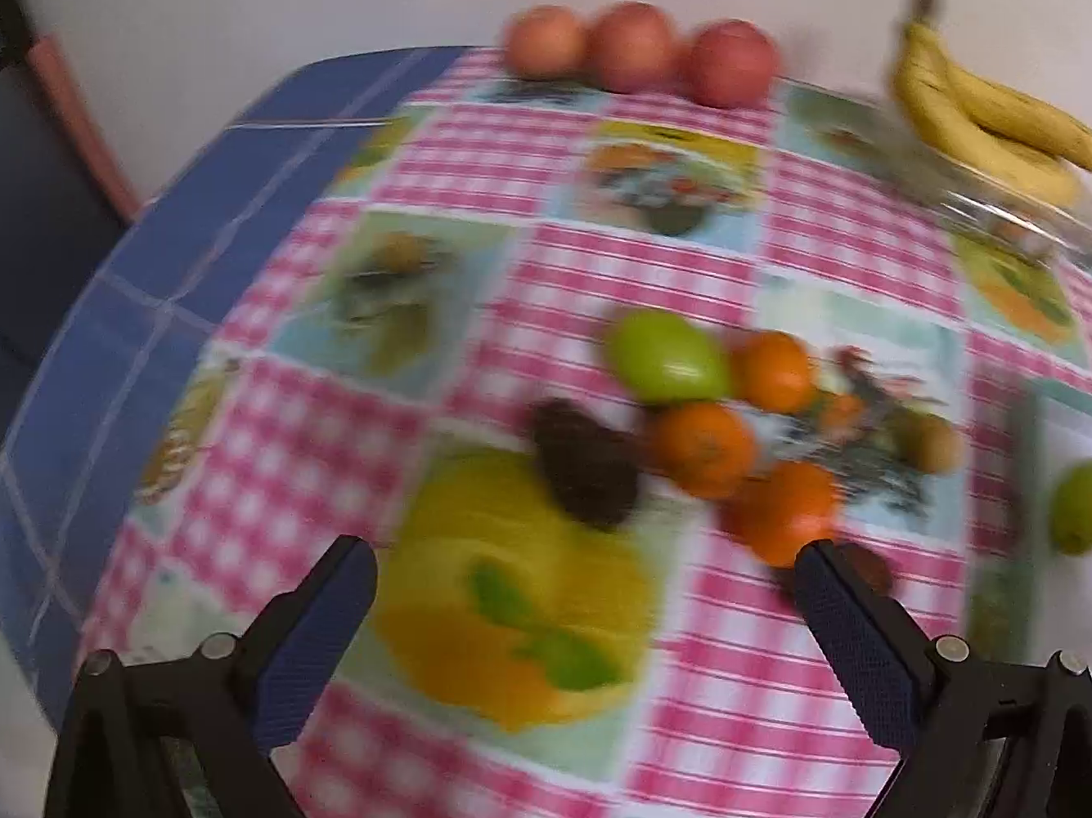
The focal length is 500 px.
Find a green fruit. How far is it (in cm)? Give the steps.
Pixel: (669, 360)
Edges: (606, 359), (722, 350)
Span in the image = sqrt((722 - 606)^2 + (359 - 350)^2) = 116 px
True span ≈ 4.6 cm
Depth = focal length * true span / span in the image = 500 * 4.6 / 116 = 19.8 cm
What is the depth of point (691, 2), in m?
0.330
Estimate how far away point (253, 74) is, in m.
0.498
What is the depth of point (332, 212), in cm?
29.5
